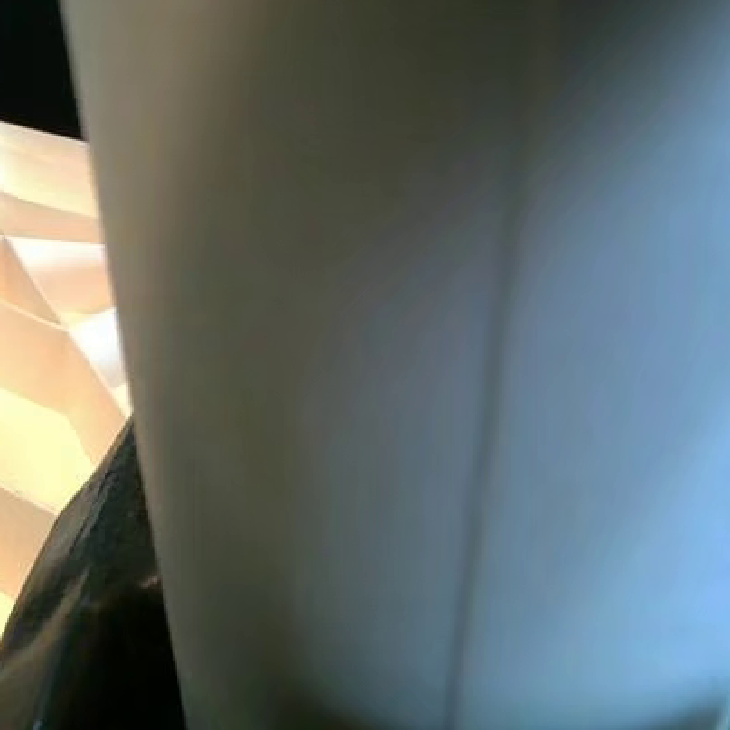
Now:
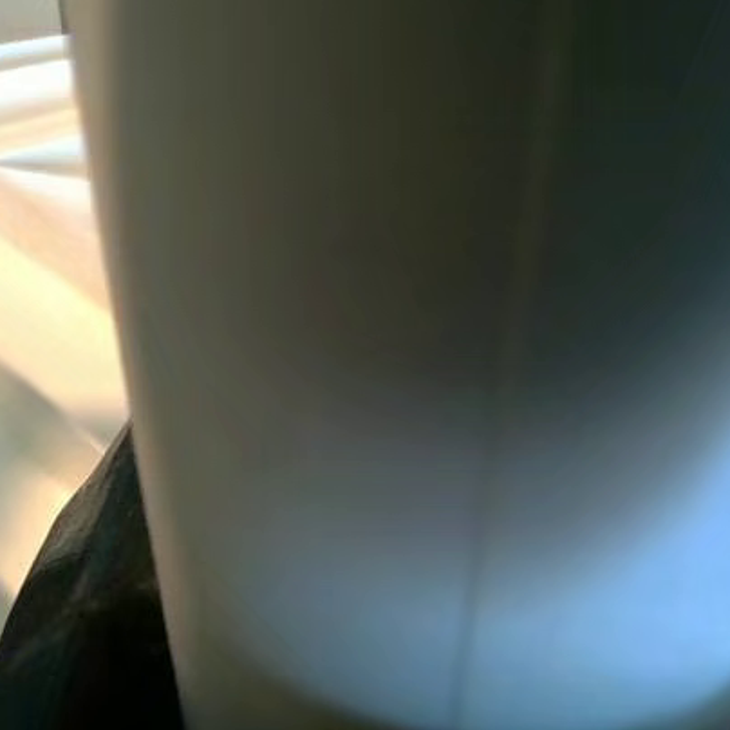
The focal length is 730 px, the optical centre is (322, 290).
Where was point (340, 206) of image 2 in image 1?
out of view
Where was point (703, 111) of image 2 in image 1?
out of view
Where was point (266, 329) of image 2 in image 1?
out of view
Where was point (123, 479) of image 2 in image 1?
on the gripper
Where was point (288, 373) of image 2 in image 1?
out of view
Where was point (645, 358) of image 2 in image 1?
out of view
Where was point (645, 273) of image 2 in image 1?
out of view
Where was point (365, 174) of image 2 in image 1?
out of view
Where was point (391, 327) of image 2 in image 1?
out of view
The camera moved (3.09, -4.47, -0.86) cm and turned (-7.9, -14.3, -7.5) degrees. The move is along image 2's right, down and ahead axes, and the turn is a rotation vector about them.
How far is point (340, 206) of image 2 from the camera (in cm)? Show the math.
Same point in image 1: out of view, so can't triangulate
Depth ≈ 4.9 cm
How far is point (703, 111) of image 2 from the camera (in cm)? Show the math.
Same point in image 1: out of view, so can't triangulate
Depth ≈ 4.5 cm
